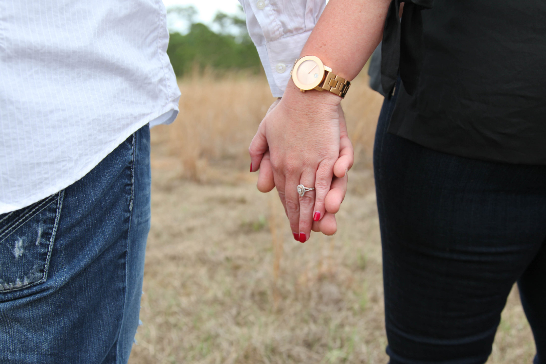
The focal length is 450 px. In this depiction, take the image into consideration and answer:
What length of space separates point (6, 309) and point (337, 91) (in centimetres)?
50

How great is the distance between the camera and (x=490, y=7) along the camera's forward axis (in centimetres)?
59

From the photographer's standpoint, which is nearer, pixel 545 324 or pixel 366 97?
pixel 545 324

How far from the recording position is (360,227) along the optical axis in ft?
9.54

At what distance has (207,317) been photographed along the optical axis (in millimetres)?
1939

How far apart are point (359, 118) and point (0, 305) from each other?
3.65 m

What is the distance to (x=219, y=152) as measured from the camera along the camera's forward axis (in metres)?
5.10

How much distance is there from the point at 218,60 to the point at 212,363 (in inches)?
843

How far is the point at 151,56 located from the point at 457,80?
0.42 m

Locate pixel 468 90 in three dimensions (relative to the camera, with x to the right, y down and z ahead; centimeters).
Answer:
(27, -13, 62)

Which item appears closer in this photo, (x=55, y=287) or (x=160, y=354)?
(x=55, y=287)

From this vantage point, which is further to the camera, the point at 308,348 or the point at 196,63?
the point at 196,63

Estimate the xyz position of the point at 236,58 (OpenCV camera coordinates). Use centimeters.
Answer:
(-186, -623, 2288)

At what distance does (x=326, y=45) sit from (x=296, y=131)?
5.0 inches

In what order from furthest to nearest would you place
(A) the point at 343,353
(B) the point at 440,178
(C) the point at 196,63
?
(C) the point at 196,63 → (A) the point at 343,353 → (B) the point at 440,178

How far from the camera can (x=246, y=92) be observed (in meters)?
5.82

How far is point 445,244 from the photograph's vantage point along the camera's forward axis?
2.35 feet

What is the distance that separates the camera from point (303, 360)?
65.0 inches

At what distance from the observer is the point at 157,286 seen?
2211 mm

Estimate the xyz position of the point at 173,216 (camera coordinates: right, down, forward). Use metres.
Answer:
(-0.70, 0.24, 3.18)

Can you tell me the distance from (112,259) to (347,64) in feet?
1.38

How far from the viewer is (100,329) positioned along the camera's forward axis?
0.62 m

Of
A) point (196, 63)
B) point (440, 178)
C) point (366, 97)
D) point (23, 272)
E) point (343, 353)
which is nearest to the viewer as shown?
point (23, 272)
